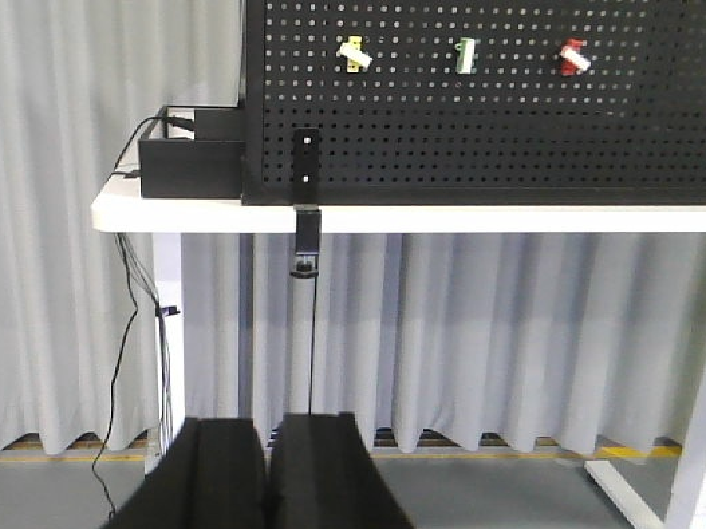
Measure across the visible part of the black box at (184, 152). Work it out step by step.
True size ~ 12.8 cm
Opposite edges: (138, 152), (243, 152)
Size in pixels = 243 - 138 = 105 px
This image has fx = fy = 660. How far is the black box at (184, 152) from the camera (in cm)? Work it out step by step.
Depth = focal length * true size / size in pixels = 660 * 12.8 / 105 = 80.5 cm
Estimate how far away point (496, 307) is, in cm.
166.1
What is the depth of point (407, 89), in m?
0.77
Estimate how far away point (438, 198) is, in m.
0.82
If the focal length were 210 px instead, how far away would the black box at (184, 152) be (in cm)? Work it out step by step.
Depth = focal length * true size / size in pixels = 210 * 12.8 / 105 = 25.6 cm
